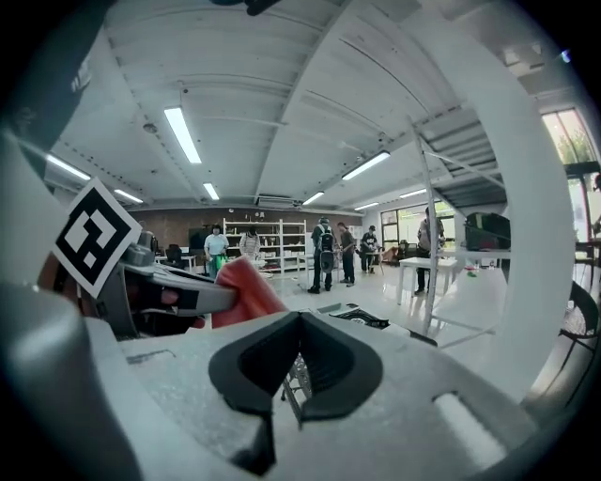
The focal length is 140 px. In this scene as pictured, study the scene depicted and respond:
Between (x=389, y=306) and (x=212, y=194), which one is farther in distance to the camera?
(x=212, y=194)

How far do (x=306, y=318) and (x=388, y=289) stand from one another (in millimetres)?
3503

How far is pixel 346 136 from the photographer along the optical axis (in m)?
2.077

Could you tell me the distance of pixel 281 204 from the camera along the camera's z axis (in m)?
5.037

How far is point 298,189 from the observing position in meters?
4.382

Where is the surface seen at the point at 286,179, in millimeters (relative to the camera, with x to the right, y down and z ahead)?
(-446, -1705, 3692)

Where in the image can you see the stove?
(362, 320)

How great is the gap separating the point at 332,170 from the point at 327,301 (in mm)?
3051

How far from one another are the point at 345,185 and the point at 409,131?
2.493m

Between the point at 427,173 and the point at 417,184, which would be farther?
the point at 417,184

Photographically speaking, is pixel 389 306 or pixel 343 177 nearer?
pixel 389 306

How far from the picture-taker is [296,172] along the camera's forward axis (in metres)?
3.338

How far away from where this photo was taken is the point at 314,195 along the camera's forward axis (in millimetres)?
4261

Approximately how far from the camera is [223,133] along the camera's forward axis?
177.9cm

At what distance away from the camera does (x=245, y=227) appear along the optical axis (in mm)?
4620

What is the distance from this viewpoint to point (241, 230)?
14.997 ft

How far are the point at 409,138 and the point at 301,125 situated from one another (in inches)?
72.73

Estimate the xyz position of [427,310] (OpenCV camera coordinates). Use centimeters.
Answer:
(81.2, 44.9, 68.3)
